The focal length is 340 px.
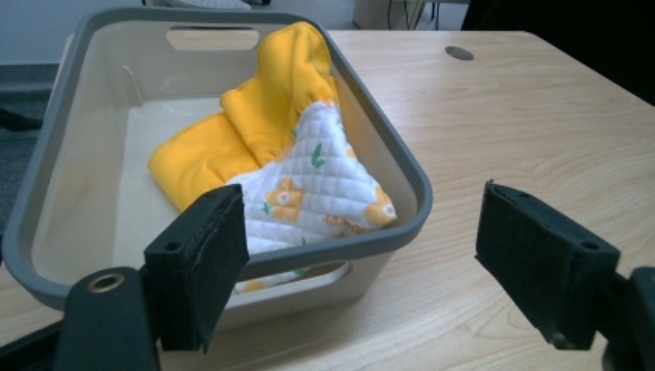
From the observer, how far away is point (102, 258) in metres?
0.206

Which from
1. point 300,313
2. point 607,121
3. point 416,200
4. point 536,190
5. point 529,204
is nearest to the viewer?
point 529,204

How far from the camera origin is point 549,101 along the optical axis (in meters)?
0.482

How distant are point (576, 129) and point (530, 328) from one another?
326 mm

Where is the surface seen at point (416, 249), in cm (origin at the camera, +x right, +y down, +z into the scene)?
(7.1, 5.1, 26.7)

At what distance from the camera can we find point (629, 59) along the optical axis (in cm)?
95.0

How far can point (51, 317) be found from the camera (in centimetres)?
19.5

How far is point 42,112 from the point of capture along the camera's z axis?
1.183 m

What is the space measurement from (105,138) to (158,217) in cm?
7.0

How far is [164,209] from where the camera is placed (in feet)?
0.836

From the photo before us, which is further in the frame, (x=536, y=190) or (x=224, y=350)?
(x=536, y=190)

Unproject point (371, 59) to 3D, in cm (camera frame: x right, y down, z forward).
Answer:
(6.3, -18.3, 48.6)

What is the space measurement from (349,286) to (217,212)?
0.136 metres

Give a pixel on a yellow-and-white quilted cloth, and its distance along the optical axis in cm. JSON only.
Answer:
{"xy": [286, 158], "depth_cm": 23.5}

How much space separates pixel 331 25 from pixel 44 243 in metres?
2.126

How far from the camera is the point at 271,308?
7.41 inches

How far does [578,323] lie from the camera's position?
0.069 metres

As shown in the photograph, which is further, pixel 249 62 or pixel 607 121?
pixel 607 121
